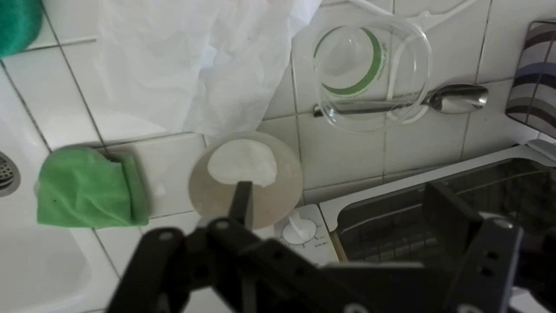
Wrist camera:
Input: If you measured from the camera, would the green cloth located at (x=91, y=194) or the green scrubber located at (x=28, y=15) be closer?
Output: the green scrubber
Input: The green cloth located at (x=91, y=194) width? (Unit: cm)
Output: 11.5 cm
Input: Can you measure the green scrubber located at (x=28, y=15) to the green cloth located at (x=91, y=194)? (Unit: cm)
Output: 18.8 cm
